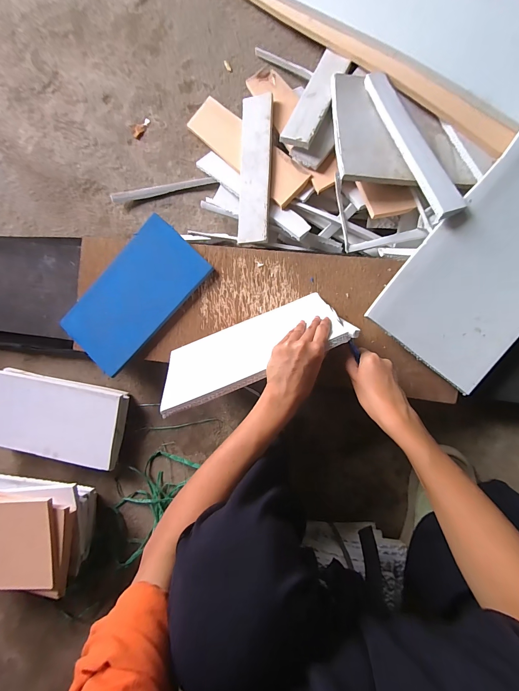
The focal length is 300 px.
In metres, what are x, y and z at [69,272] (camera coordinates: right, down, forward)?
(-0.379, -0.144, 0.598)

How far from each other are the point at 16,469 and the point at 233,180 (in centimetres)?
77.8

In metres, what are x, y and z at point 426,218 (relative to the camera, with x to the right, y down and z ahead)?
(0.281, -0.214, 0.503)

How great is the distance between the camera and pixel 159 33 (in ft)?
2.08

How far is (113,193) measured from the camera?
63.7cm

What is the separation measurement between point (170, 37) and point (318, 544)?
103.7cm

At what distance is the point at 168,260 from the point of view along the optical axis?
1.840ft

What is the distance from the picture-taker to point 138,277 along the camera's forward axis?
1.863ft

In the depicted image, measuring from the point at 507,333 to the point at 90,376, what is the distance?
0.78 m

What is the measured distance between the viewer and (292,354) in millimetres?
377

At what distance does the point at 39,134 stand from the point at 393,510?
1.09 metres

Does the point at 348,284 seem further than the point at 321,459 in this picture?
No

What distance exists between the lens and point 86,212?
66.8cm

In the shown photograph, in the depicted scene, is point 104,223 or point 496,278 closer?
point 496,278

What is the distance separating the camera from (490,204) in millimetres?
460

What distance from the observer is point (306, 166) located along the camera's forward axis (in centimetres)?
53.6

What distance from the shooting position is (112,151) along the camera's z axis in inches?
25.59

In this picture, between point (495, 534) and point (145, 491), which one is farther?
point (145, 491)

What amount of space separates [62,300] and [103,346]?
13.7 centimetres

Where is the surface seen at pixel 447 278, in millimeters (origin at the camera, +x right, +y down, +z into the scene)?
(295, -104, 467)

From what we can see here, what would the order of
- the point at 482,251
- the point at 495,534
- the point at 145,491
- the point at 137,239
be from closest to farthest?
the point at 495,534 → the point at 482,251 → the point at 137,239 → the point at 145,491

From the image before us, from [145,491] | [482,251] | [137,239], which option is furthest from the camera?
[145,491]

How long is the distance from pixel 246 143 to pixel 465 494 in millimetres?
637
